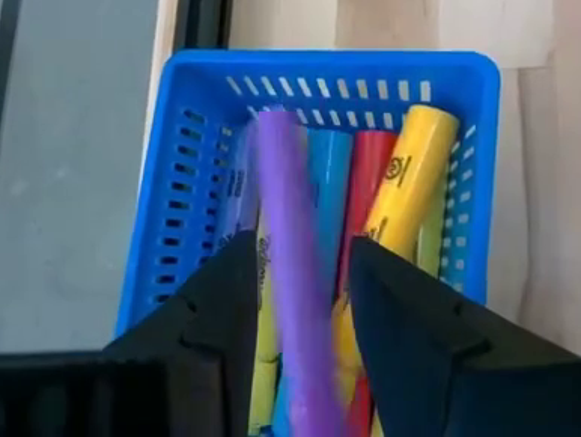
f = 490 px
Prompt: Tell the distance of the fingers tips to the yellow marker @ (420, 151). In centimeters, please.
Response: 6.9

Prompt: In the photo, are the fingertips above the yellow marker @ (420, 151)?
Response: nope

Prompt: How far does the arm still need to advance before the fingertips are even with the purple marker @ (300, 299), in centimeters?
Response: 2.8

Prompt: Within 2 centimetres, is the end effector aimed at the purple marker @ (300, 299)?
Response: nope

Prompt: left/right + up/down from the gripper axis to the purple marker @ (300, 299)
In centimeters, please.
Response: right by 0.1 and down by 3.1

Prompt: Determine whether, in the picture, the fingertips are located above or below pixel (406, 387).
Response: above

